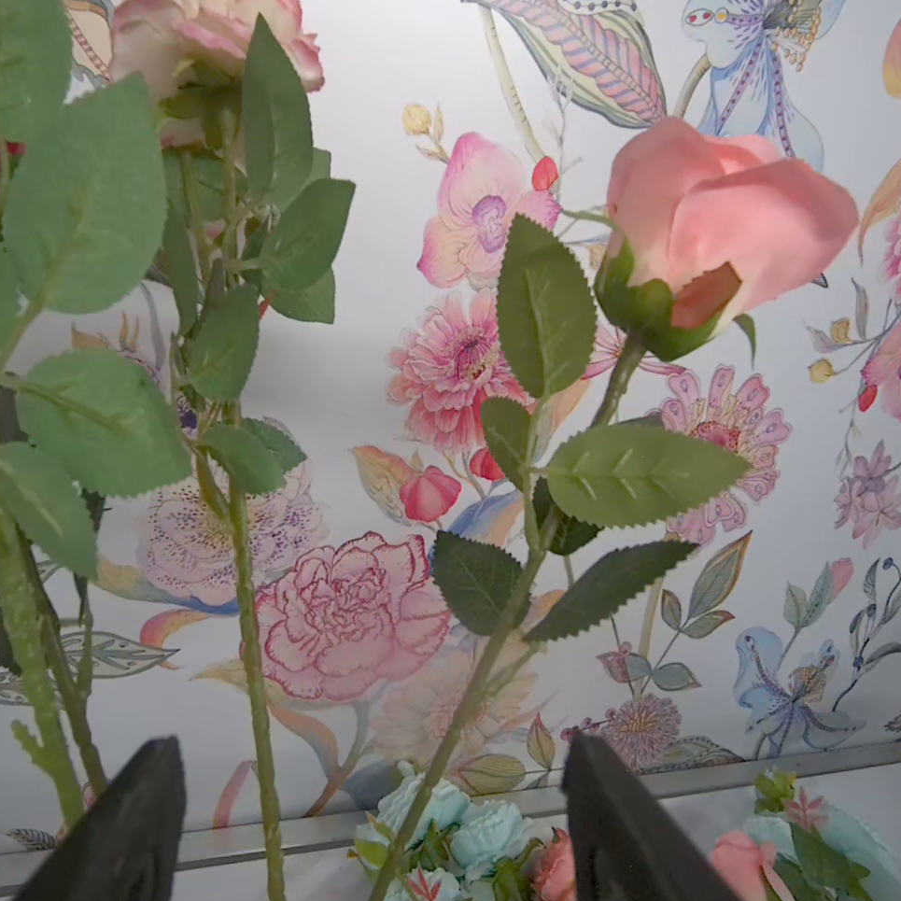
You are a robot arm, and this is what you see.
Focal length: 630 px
How far left/right must the TCP travel to sit in line with the pink bloom at <488, 193> (centimetres)? -> right by 7 cm
In the gripper frame, how far must I translate up or down so I'm aligned with the pink bloom at <488, 193> (centimetres)? -> up by 3 cm
remaining fingertip advance to the pink bloom at <488, 193> (centimetres)? -> 34 cm
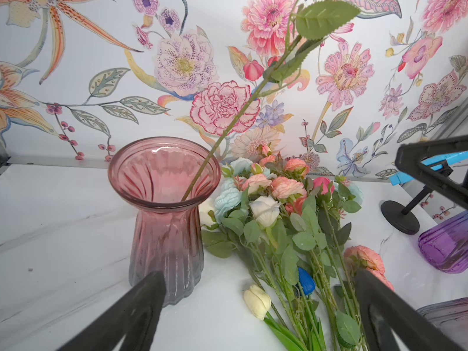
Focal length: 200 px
How far left/right must the TCP travel to sit in line with the blue tulip at <305, 279> (centimetres)? -> right by 8 cm
remaining fingertip advance to the white tulip at <256, 299> (centimetres)? -> 12 cm
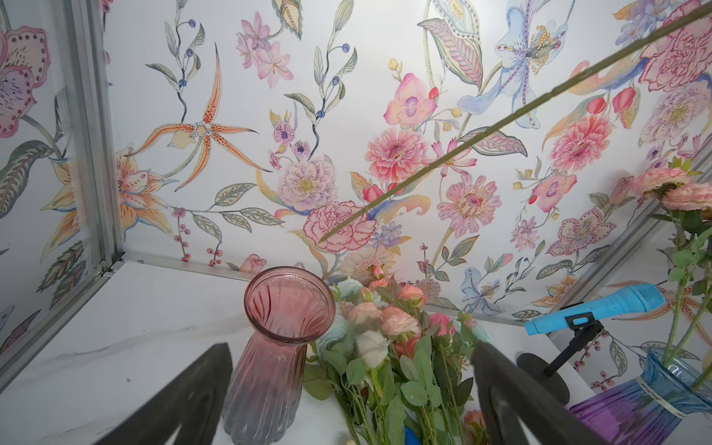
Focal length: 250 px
How far left/right must the TCP travel to sit in line with the rose at <399, 323> (centimetres)? -> right by 9 cm
remaining fingertip advance to the rose at <399, 323> (centimetres)? -> 26 cm
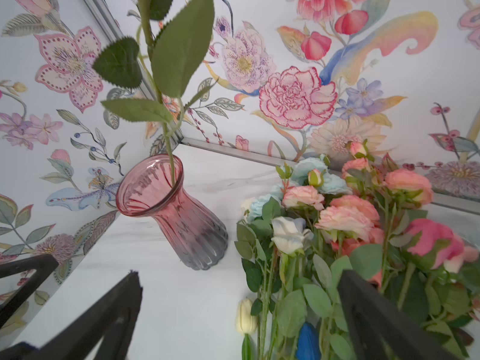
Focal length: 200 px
How far left/right must the TCP travel to sit in line with the deep blue tulip at <308, 343> (centimetres)? -> right by 9 cm
remaining fingertip advance to the deep blue tulip at <308, 343> (centimetres)? -> 8 cm
